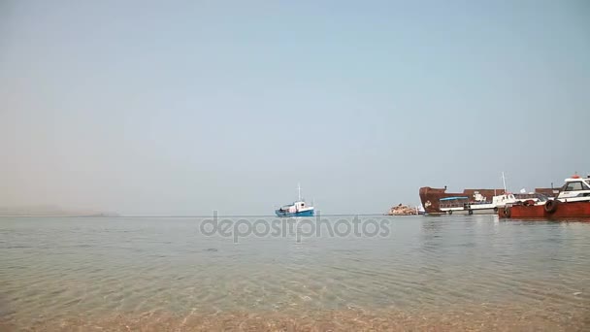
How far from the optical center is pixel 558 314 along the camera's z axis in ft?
18.9

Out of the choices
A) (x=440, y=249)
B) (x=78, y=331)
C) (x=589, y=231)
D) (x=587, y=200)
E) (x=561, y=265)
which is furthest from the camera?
(x=587, y=200)

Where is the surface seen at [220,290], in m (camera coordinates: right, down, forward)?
(-1.64, 2.75, 8.21)

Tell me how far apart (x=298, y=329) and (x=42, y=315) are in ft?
14.5

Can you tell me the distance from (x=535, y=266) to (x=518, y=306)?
4.86m

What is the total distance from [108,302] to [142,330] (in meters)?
2.19

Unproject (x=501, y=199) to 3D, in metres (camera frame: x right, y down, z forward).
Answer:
(34.44, 5.59, 62.09)

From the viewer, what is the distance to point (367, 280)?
29.7ft

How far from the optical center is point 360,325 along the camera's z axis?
555cm

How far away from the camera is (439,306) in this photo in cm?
643

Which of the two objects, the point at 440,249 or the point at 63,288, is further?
the point at 440,249

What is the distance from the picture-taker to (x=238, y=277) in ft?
32.6

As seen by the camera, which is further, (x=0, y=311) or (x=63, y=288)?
(x=63, y=288)

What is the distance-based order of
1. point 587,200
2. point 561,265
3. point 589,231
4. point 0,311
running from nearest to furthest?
point 0,311 → point 561,265 → point 589,231 → point 587,200

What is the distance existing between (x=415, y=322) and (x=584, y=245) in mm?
13250

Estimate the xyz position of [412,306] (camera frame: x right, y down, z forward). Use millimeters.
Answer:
(2060, 2450, 6496)

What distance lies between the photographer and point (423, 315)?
5969mm

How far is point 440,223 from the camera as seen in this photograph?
4353 cm

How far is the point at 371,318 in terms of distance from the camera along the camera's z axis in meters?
5.87

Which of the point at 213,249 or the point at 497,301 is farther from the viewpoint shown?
the point at 213,249

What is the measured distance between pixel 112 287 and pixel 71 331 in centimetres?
330

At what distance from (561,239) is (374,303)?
15265 millimetres

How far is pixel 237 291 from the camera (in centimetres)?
808
